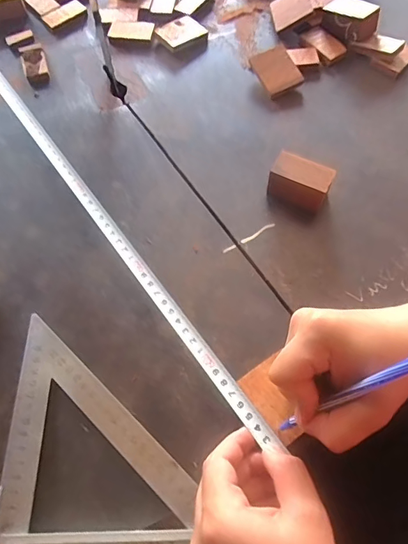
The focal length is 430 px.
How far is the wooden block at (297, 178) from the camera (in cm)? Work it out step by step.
Endpoints: (269, 171), (328, 194)
Real span ≈ 6.0 cm
Span in pixels = √((328 − 269)² + (194 − 171)²) = 63 px
Depth = focal length × real span / span in pixels = 430 × 6.0 / 63 = 41.0 cm
